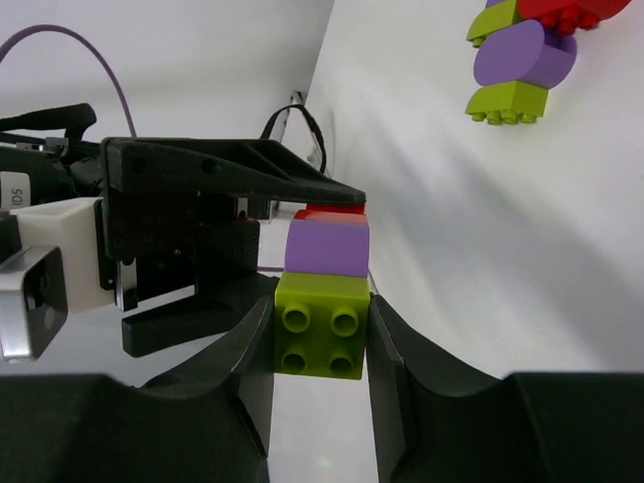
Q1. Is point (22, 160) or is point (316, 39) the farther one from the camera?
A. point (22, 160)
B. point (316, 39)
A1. B

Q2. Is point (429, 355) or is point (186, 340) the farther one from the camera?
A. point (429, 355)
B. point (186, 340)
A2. B

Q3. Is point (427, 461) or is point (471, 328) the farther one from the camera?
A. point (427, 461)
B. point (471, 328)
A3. B

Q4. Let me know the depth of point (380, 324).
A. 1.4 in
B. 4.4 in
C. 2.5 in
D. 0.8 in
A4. B

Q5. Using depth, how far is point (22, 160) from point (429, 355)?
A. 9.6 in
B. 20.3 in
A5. A

